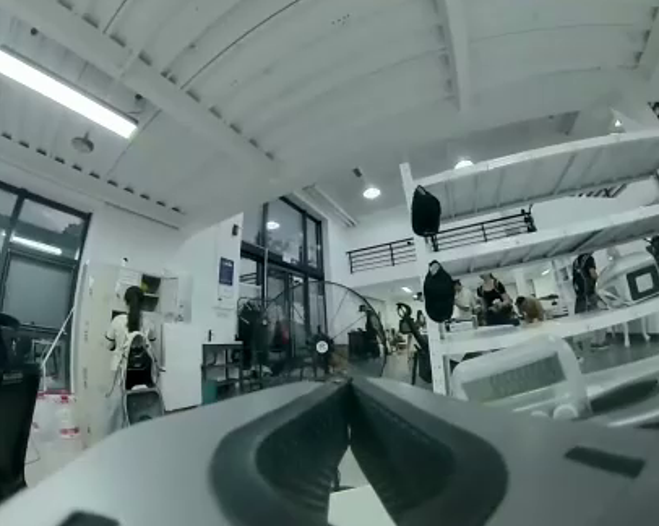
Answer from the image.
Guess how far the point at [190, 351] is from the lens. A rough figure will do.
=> 2.71 meters
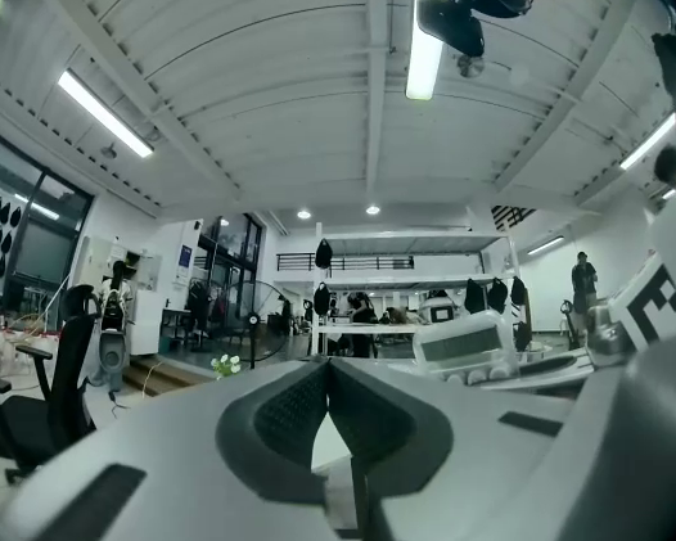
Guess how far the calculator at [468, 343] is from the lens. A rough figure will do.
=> 0.15 meters
